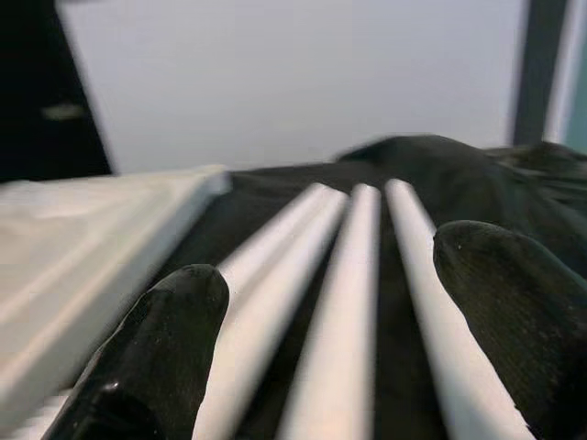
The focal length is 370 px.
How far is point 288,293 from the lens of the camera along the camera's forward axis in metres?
0.228

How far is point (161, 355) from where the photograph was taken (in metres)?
0.065

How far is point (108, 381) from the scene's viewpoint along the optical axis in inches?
2.25

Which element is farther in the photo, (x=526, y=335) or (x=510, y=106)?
(x=510, y=106)

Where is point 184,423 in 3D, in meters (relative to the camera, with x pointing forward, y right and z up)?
(0.072, -0.021, -0.041)

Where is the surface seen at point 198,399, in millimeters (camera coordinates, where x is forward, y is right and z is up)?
(81, -21, -40)

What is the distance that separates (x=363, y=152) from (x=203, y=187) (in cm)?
23.5

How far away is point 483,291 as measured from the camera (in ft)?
0.259

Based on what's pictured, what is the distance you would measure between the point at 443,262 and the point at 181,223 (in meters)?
0.348

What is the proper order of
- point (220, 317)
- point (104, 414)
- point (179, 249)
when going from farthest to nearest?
point (179, 249) → point (220, 317) → point (104, 414)

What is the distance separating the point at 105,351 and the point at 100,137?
2.577 feet

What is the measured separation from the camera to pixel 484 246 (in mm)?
79

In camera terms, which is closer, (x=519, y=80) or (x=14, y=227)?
(x=14, y=227)

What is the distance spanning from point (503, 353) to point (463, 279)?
0.018m

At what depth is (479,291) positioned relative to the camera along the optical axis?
81 mm

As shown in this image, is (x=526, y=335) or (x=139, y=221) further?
(x=139, y=221)

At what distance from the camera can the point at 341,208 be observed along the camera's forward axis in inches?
15.18

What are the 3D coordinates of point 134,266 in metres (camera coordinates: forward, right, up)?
(0.301, -0.129, -0.041)

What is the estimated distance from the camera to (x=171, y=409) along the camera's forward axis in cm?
6.7

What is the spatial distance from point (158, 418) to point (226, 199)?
439mm

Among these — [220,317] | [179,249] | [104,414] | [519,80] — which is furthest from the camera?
[519,80]

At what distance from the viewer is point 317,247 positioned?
0.943ft

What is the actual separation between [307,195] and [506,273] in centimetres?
36.1
